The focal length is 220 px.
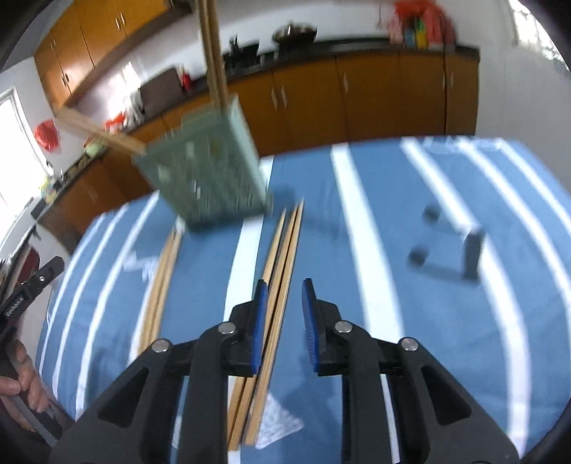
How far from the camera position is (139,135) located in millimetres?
1186

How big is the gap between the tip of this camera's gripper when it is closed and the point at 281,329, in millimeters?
70

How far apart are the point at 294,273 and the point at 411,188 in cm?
19.1

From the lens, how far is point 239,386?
147 mm

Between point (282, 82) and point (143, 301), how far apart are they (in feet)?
4.15

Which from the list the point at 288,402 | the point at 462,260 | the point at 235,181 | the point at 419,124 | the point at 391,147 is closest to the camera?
the point at 288,402

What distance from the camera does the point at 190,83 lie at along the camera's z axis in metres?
1.37

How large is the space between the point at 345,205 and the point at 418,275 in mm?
124

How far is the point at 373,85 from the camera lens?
3.382 feet

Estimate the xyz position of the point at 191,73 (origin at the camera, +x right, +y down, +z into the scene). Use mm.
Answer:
(-771, -1327, 1346)

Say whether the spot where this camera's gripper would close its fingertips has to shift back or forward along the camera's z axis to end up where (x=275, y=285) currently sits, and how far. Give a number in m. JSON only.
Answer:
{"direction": "forward", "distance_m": 0.077}

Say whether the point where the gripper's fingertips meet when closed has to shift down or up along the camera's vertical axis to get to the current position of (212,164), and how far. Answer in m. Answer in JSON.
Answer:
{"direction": "up", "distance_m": 0.110}

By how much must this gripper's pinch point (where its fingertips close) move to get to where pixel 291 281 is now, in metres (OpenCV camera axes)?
(0.006, 0.011, 0.082)

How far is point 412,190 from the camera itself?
0.25 metres

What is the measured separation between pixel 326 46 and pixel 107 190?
2.09 metres

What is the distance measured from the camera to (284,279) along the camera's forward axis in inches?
8.23

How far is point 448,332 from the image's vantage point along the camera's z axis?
0.432 feet

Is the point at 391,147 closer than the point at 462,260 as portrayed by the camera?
No

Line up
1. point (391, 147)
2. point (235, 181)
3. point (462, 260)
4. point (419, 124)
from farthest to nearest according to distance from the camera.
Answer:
point (419, 124) > point (391, 147) > point (235, 181) > point (462, 260)

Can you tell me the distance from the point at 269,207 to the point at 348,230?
0.343 ft

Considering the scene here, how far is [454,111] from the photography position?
1.05 metres

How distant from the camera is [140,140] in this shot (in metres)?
1.22

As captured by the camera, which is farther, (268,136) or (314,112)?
(268,136)

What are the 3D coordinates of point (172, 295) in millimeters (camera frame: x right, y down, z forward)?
(-137, 76, 236)

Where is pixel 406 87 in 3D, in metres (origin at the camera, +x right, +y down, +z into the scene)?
(0.775, -0.924, 1.008)

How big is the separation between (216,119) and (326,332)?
194mm

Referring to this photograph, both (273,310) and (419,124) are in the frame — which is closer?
(273,310)
